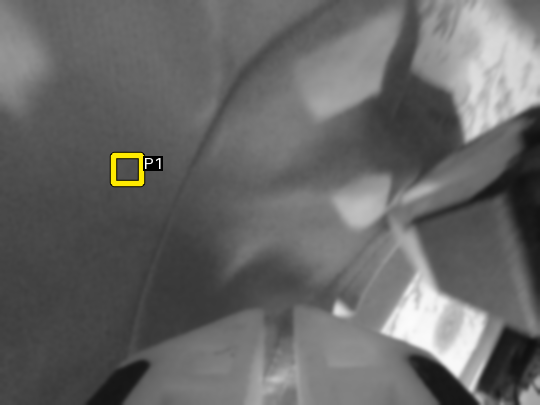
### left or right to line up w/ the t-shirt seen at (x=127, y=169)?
left

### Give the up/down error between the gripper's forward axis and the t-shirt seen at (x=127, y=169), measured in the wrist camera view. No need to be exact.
4 cm up

